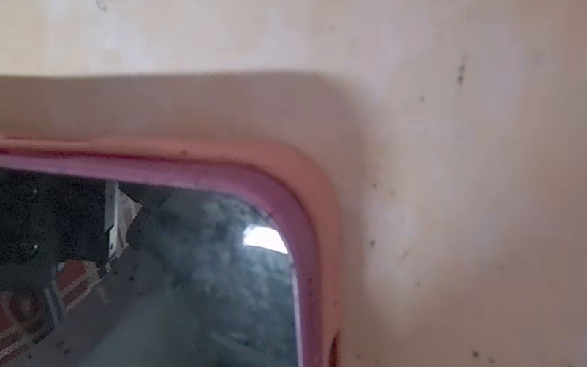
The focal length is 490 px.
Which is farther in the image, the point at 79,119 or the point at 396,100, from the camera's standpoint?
the point at 79,119

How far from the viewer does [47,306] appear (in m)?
0.094

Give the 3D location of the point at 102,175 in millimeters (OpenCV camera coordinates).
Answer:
(-29, -1, 77)

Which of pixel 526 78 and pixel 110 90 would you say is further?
pixel 110 90

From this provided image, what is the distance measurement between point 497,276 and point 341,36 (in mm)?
42

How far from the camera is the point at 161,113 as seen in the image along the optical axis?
0.282ft

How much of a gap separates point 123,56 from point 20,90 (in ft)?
0.083

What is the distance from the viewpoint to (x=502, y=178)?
7.0cm

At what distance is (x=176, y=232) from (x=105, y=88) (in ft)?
0.099

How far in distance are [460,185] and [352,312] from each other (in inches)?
1.15

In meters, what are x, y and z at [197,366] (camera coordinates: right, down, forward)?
(-0.017, 0.030, 0.083)

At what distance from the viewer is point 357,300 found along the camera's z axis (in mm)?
86

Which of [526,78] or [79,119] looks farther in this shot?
[79,119]

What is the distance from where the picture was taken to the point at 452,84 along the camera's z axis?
0.225ft

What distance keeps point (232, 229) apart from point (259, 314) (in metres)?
0.014

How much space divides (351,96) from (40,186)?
0.175ft

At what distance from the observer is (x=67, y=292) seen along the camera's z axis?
9.0cm

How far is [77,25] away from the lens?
0.282ft

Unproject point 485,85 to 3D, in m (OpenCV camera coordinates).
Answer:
(0.026, -0.012, 0.067)

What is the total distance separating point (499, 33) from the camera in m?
0.065

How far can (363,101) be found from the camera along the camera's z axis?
0.073 m
